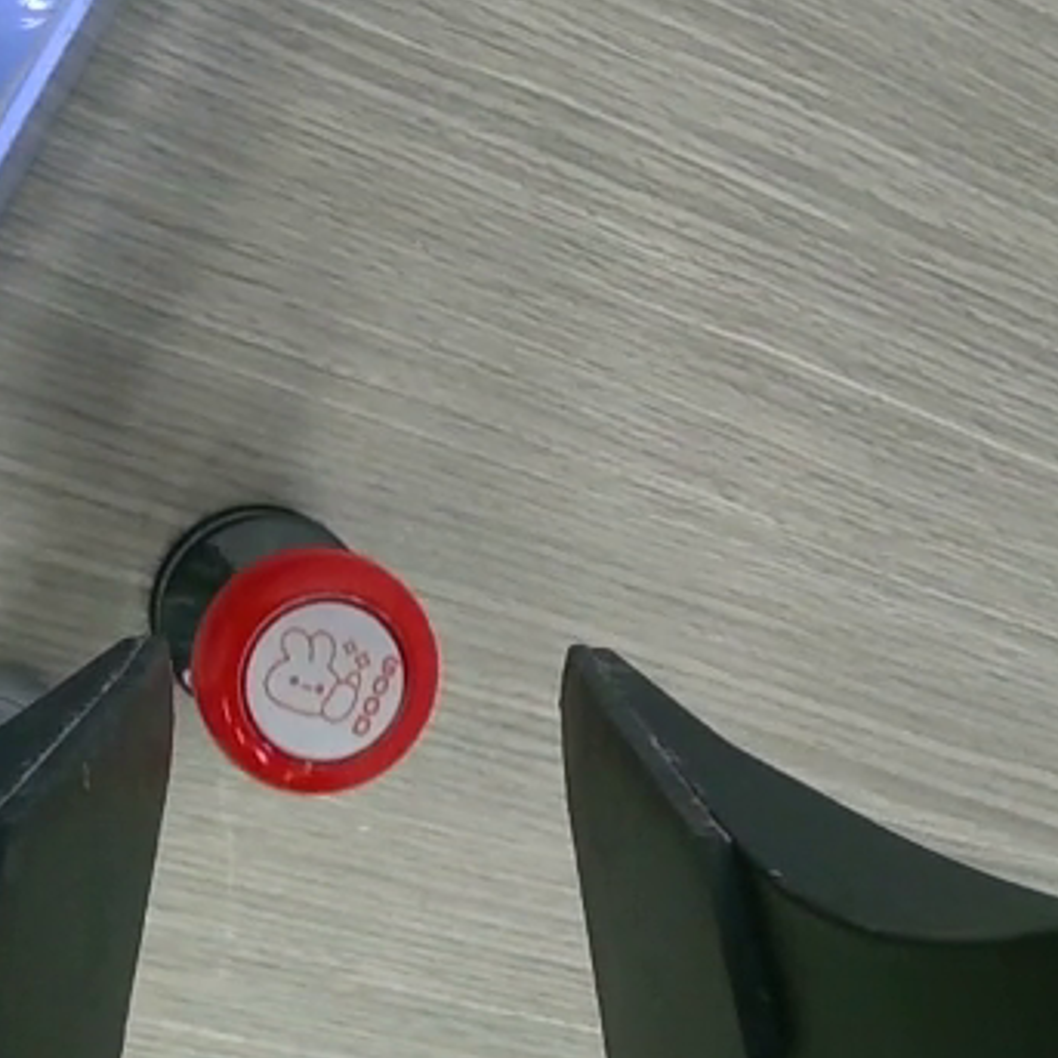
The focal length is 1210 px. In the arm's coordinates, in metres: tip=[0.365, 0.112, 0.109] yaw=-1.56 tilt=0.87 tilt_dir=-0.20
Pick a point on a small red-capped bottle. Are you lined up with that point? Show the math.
Small red-capped bottle: pixel (306, 661)
Going straight down, the gripper lands at: (321, 641)
Gap right in the image ≈ -0.002 m
Gap up in the image ≈ -0.003 m
Image right, in the arm's axes = (cos(yaw), sin(yaw)) = (cos(-1.56), sin(-1.56)) = (0.011, -1.000)
Image up, in the arm's axes = (-sin(yaw), cos(yaw)) = (1.000, 0.011)
Move = gap right × image right + gap up × image up = -0.002 × (0.011, -1.000) + (-0.003) × (1.000, 0.011) = (-0.003, 0.002) m
Goal = tip + move = (0.365, 0.112) + (-0.003, 0.002) = (0.362, 0.114) m
Length of the move = √((-0.003)² + 0.002²) = 0.004 m
Lined up (within 0.02 m)? 0.004 < 0.02, so yes
